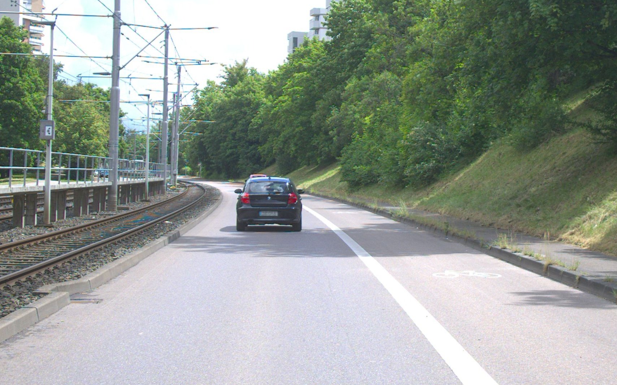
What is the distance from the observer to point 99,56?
4773cm

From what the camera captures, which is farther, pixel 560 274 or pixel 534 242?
pixel 534 242

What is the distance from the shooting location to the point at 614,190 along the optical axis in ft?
89.6

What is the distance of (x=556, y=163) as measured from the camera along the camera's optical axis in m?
37.2

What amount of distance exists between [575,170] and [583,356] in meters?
23.9

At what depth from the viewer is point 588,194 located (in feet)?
94.8

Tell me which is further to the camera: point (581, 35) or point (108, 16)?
point (108, 16)

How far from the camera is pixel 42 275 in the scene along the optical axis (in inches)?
703

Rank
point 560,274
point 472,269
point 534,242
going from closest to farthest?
point 560,274 → point 472,269 → point 534,242

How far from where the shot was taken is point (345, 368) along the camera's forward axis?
385 inches

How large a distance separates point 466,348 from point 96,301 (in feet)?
17.7

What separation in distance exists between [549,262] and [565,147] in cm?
2050

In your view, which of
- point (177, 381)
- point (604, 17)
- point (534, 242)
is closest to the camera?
point (177, 381)

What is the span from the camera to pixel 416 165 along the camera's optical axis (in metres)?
59.2

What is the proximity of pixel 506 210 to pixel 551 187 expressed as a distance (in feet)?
4.52

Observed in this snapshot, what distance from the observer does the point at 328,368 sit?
9.86 m

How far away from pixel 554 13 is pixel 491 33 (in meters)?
8.53

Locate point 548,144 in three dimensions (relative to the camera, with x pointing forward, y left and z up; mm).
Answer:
(41672, -8105, 1625)

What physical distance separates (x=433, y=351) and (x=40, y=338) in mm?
3551

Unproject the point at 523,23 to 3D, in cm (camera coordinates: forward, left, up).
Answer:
(2932, -510, 399)

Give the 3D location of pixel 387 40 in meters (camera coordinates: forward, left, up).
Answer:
(79.34, -5.07, 9.67)

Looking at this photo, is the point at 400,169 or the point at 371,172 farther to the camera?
the point at 371,172

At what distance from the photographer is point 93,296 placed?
599 inches
